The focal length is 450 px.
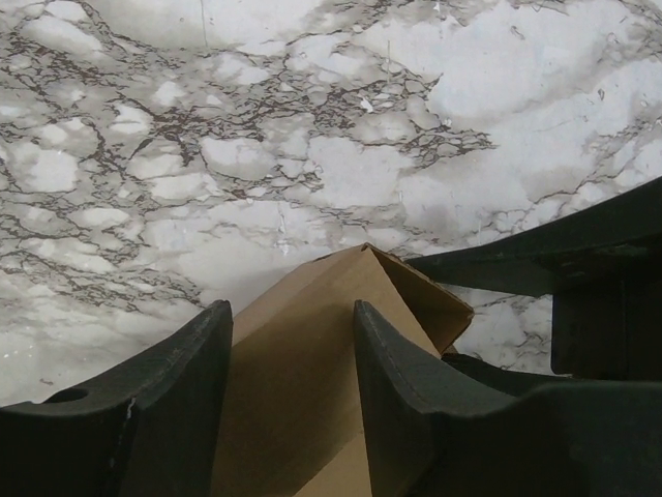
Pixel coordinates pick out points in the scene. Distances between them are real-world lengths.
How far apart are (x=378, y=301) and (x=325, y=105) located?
0.141 meters

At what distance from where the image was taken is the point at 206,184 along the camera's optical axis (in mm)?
233

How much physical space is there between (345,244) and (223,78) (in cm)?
11.3

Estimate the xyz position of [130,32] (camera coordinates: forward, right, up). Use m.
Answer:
(0.226, -0.103, 0.111)

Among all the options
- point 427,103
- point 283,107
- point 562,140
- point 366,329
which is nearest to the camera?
point 366,329

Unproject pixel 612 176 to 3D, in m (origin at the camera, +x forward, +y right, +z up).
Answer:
(0.325, 0.200, 0.051)

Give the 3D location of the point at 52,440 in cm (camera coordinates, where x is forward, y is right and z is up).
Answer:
(4.6, -3.0, -2.0)

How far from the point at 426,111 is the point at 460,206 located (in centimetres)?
6.2

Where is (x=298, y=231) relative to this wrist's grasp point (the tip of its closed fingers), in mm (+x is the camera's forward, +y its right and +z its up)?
(99, -5, 30)

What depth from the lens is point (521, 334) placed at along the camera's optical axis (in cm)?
29.0

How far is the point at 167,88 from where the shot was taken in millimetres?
230

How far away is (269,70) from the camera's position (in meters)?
0.249

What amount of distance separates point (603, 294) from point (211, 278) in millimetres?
180

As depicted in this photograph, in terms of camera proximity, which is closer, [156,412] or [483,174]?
[156,412]

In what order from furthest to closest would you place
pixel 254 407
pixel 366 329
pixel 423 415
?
pixel 254 407, pixel 366 329, pixel 423 415

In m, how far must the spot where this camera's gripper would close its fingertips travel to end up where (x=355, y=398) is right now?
0.037

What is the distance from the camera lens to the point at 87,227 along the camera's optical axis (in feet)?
0.700

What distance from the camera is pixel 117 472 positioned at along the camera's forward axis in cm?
5.9

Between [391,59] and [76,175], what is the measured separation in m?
0.190

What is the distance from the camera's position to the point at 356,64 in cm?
26.6

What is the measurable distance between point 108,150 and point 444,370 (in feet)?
0.656

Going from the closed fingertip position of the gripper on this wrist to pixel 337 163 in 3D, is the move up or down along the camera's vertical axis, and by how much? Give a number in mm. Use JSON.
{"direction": "up", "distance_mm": 69}

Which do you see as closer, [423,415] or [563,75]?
[423,415]

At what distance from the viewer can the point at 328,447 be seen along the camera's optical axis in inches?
5.77

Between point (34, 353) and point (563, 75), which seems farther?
point (563, 75)

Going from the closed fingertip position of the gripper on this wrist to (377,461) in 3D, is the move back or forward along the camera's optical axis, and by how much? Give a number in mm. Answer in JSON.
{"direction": "back", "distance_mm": 47}

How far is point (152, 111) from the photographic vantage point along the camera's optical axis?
22.7cm
